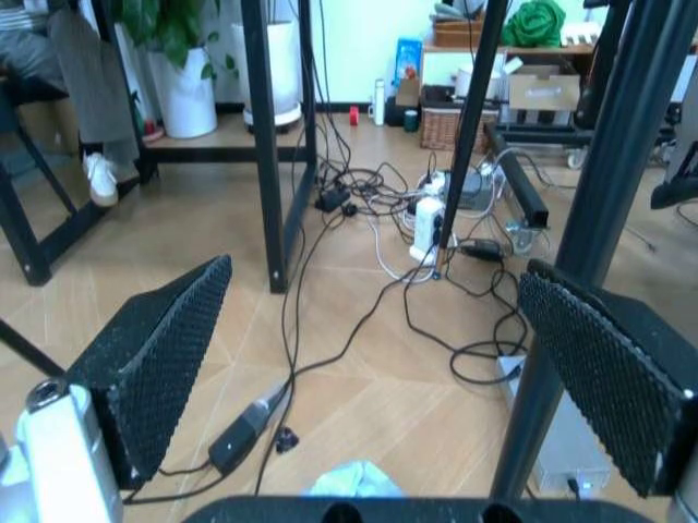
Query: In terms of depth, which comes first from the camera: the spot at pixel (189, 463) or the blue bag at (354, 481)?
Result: The blue bag at (354, 481) is closest.
